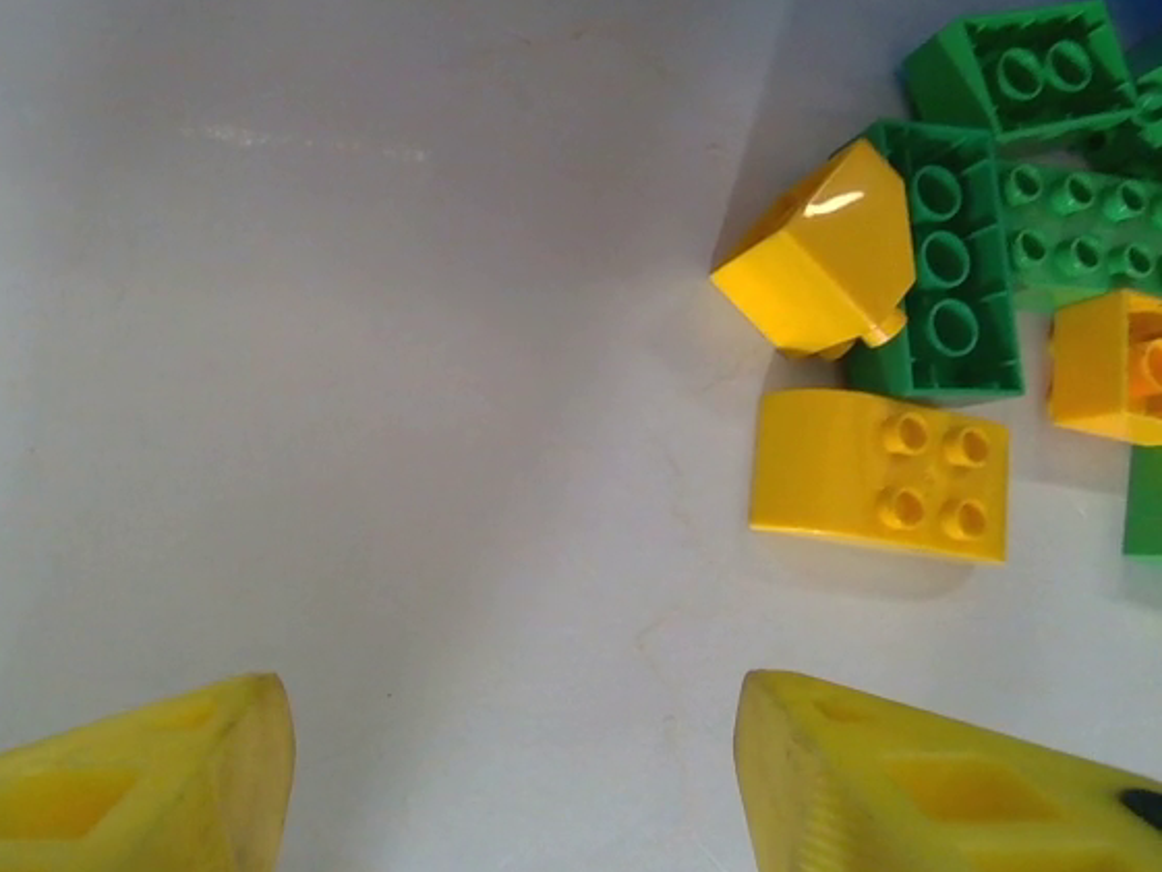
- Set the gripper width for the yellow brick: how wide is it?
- Around 0.031 meters, I'd say.
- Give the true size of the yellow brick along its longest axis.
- Maybe 0.057 meters.
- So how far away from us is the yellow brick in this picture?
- The depth is 0.172 meters.
